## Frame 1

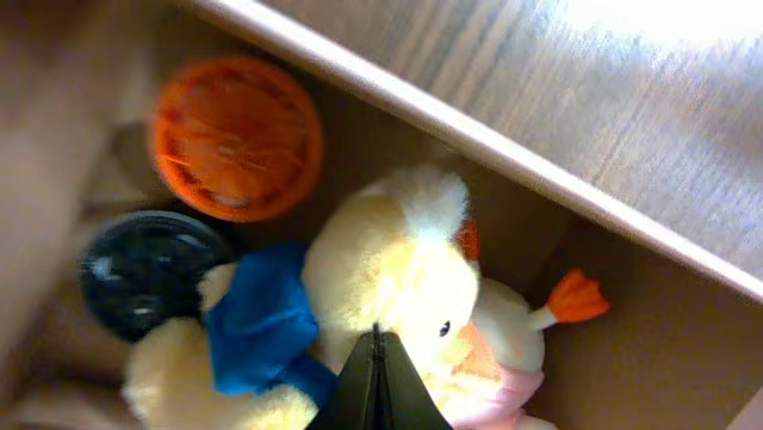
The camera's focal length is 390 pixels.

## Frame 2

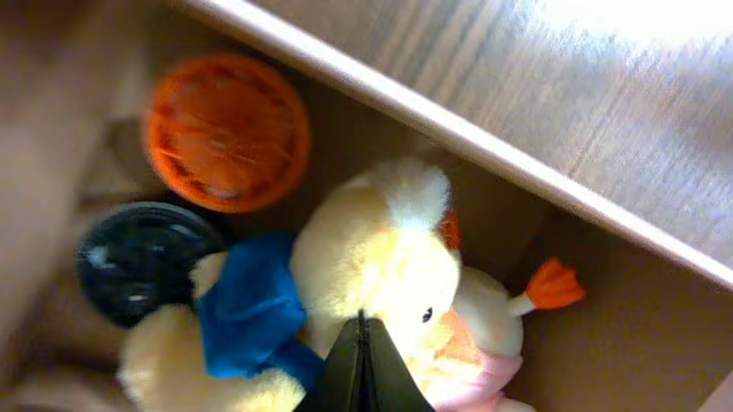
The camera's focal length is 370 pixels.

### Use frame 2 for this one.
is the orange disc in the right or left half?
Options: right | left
left

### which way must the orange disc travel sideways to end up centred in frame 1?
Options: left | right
right

